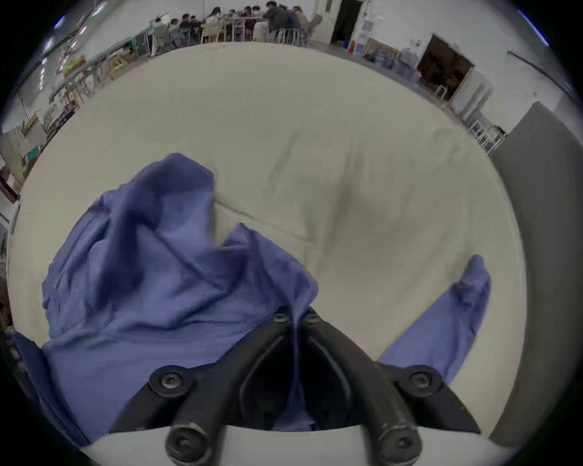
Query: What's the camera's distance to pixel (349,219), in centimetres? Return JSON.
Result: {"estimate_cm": 18.4}
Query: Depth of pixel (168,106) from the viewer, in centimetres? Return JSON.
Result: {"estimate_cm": 20.0}
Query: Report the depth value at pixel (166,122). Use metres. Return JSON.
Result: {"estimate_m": 0.193}
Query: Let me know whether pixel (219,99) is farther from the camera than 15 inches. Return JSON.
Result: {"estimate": false}
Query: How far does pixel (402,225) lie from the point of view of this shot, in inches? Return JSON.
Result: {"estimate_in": 6.8}
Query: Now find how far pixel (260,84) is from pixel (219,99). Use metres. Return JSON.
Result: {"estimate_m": 0.085}
